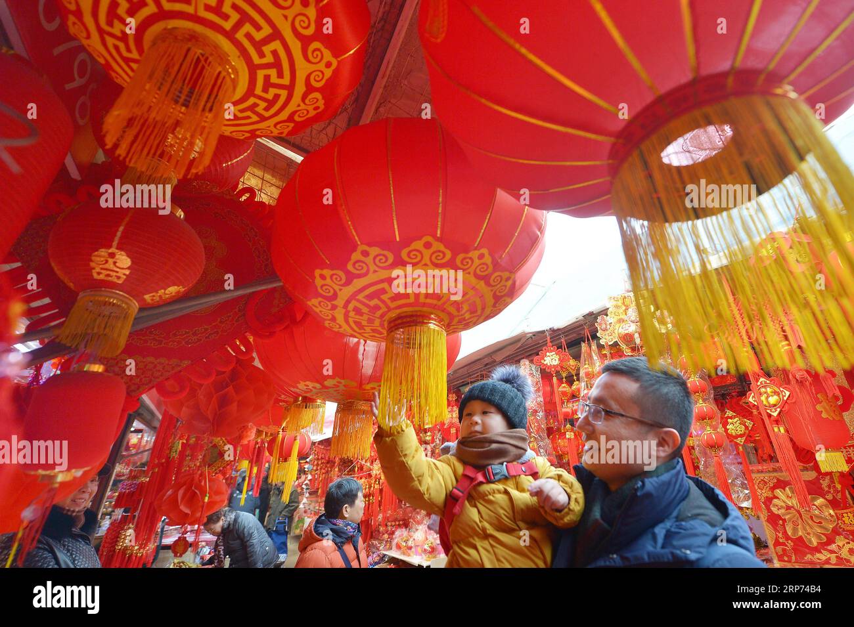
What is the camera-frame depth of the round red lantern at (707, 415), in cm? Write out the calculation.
Edges: (705, 402), (705, 427)
Actual size across the view ≈ 20.1 cm
Size in the image = 427 − 402 = 25 px
Focal length ≈ 410 px
Depth = focal length × actual size / size in the image = 410 × 20.1 / 25 = 329.6 cm
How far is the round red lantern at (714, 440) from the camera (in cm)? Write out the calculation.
Edges: (700, 439), (726, 439)
Actual size across the view ≈ 22.1 cm
Size in the image = 726 − 700 = 26 px
Depth = focal length × actual size / size in the image = 410 × 22.1 / 26 = 348.5 cm
